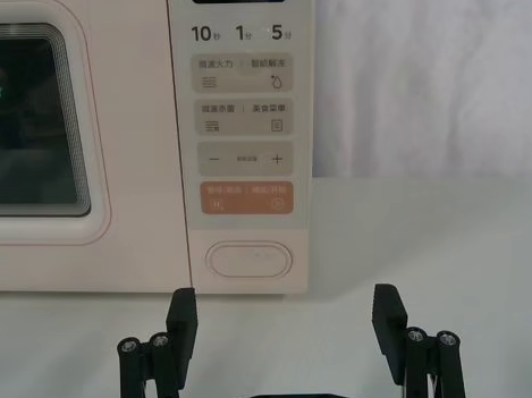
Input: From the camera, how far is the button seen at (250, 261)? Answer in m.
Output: I'd estimate 0.30 m.
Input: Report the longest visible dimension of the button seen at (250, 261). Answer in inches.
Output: Estimated 2 in.
